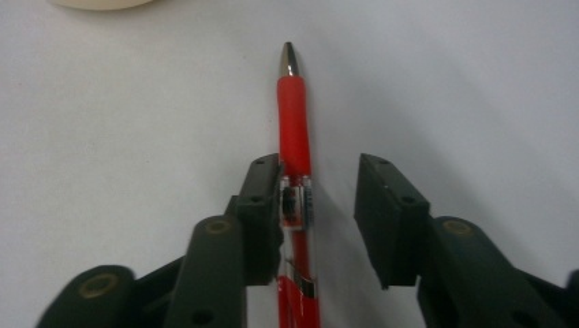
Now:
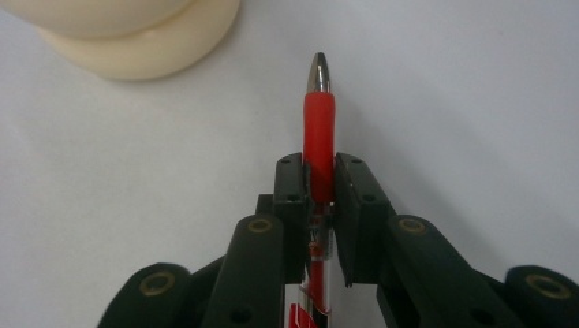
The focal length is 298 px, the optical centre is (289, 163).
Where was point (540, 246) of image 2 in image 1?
[558, 218]
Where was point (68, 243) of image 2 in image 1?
[21, 202]
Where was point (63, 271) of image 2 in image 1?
[15, 233]
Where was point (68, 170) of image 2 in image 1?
[18, 117]
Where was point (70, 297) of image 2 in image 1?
[24, 262]
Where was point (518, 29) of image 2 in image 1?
out of view
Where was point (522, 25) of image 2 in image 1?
out of view
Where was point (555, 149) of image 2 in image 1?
out of view
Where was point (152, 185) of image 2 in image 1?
[119, 137]
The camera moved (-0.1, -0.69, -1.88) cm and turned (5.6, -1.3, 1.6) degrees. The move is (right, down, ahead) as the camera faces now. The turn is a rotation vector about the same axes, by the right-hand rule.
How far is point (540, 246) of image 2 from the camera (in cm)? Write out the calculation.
In image 1: (558, 218)
Lens distortion: small
Without the rotation = (558, 218) rotated by (-5.6, 1.3, -1.6) degrees = (579, 242)
Disparity in x = 579 - 540 = 39 px
Pixels from centre = 579 - 289 = 290 px
Depth = (focal length * move right - pixels from centre * move ahead) / disparity = (298 * (-0.1) - 290 * (-1.88)) / 39 = (-29.8 - (-545.2)) / 39 = 515.4 / 39 = 13.2 cm
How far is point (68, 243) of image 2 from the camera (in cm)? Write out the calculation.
In image 1: (21, 202)
Lens distortion: small
Without the rotation = (21, 202) rotated by (-5.6, 1.3, -1.6) degrees = (30, 238)
Disparity in x = 30 - 68 = -38 px
Pixels from centre = 30 - 289 = -259 px
Depth = (focal length * move right - pixels from centre * move ahead) / disparity = (298 * (-0.1) - (-259) * (-1.88)) / (-38) = (-29.8 - 486.92) / (-38) = -516.72 / (-38) = 13.6 cm
